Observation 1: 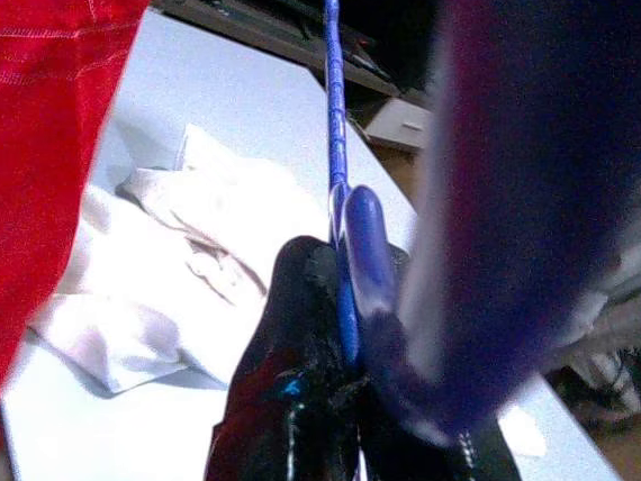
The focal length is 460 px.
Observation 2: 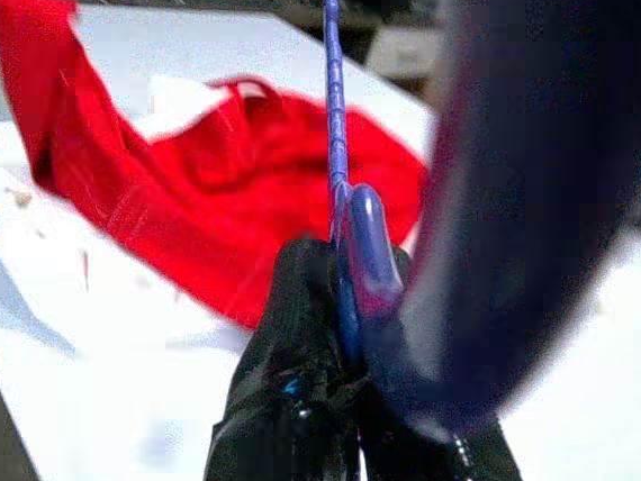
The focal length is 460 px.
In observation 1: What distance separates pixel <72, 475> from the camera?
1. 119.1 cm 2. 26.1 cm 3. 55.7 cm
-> 2
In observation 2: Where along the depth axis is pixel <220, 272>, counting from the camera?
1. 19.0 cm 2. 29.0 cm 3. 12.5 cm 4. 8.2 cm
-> 2
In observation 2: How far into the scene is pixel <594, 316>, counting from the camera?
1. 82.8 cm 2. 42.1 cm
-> 2
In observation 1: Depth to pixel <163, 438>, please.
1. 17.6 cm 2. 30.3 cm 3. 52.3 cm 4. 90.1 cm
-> 2
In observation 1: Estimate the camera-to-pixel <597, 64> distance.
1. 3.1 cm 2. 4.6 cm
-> 2
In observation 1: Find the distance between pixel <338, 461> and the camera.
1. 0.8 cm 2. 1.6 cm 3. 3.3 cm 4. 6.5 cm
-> 4
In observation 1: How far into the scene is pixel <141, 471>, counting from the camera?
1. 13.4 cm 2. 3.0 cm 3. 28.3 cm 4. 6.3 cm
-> 3
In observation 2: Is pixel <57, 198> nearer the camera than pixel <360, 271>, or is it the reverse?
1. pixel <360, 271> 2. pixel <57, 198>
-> 1
